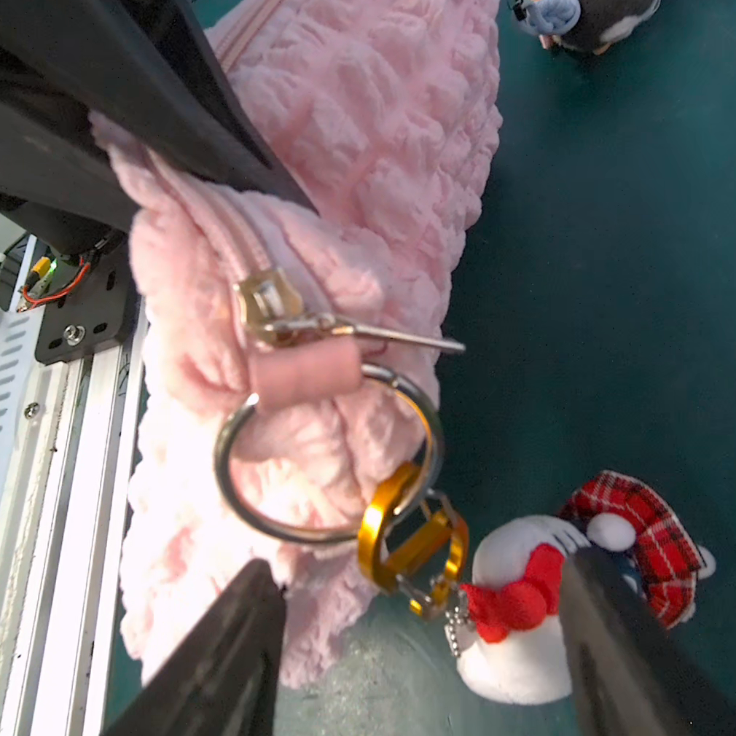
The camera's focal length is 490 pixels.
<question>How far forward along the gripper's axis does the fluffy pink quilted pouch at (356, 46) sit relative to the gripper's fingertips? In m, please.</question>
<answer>Looks like 0.093 meters.</answer>
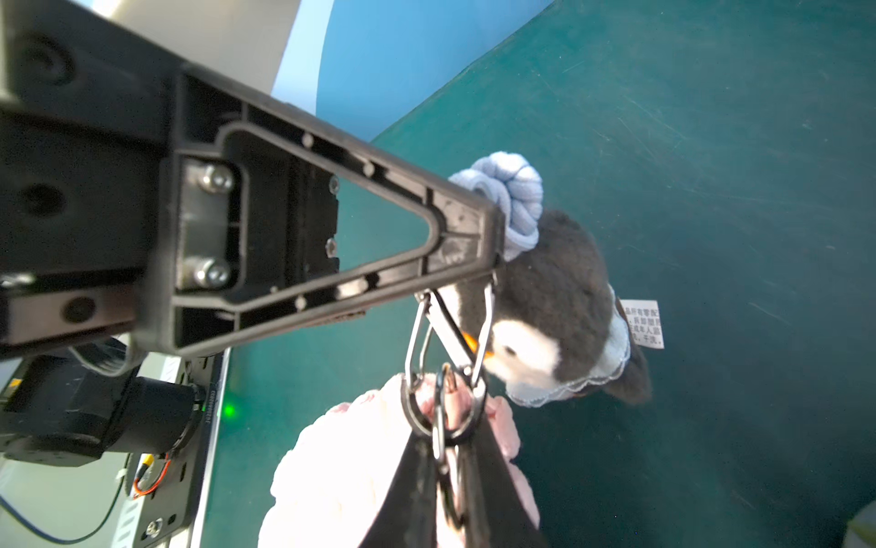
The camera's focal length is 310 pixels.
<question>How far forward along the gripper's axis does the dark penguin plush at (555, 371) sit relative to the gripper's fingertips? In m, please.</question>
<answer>Looks like 0.031 meters.</answer>
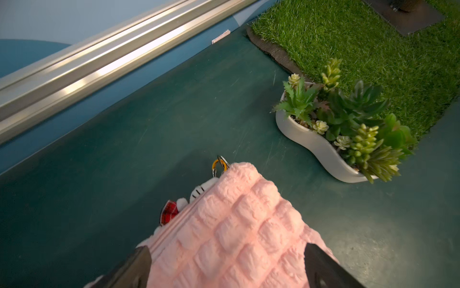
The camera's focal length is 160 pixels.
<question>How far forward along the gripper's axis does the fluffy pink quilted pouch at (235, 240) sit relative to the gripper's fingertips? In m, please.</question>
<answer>Looks like 0.027 meters.</answer>
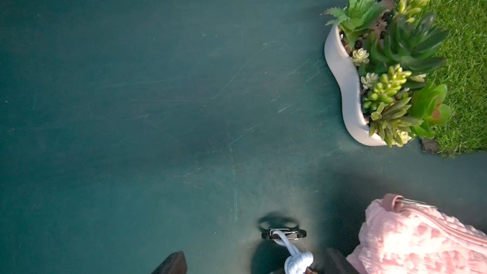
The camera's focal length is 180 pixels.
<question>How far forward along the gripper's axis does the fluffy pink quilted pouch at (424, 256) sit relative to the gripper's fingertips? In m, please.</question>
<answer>Looks like 0.034 meters.</answer>
